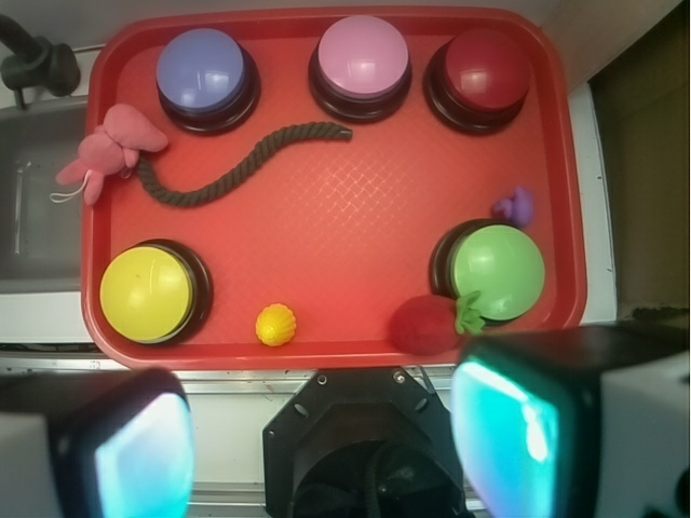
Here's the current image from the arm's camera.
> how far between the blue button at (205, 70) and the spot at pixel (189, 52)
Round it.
2cm
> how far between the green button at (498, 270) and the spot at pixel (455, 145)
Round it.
12cm
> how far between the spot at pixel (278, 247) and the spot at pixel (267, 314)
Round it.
6cm
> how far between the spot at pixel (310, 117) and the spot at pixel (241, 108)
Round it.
6cm
